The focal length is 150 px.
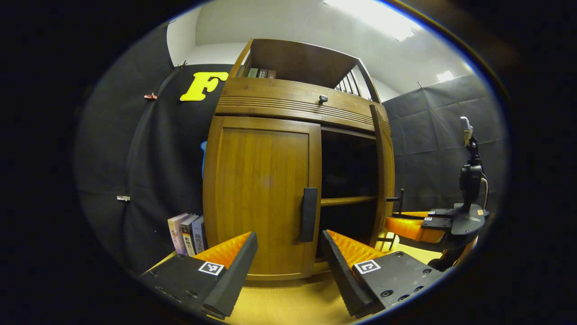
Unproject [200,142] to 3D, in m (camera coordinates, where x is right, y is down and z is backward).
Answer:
(-0.474, -0.137, -0.674)

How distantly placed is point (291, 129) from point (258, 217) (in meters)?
0.283

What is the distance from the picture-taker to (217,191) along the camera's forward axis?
12.84 inches

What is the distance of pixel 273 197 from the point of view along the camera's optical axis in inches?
14.08

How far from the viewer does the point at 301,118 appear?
40.2 centimetres

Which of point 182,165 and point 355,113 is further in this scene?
point 182,165

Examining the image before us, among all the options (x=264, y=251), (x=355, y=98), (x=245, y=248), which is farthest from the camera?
(x=355, y=98)

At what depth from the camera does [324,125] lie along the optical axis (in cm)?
42.9

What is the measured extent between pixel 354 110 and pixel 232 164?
0.453 metres

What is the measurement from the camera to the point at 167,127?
615 millimetres

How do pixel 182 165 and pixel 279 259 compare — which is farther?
pixel 182 165

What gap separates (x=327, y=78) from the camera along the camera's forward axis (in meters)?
0.756

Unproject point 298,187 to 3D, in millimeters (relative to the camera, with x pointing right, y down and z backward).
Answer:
(27, 68, -372)

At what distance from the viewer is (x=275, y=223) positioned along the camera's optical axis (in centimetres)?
35.0

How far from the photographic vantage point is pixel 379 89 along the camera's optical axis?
5.601 ft

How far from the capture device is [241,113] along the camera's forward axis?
1.199 ft

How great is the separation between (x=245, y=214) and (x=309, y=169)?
0.214 metres

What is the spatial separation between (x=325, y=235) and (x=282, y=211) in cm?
23.7

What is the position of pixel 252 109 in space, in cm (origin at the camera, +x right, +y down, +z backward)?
(-10.0, -17.5, -37.1)

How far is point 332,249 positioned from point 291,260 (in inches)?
13.49

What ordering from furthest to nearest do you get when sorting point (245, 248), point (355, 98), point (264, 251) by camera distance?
point (355, 98) → point (264, 251) → point (245, 248)

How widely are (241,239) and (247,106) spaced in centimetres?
37.6

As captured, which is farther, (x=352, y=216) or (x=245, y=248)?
(x=352, y=216)
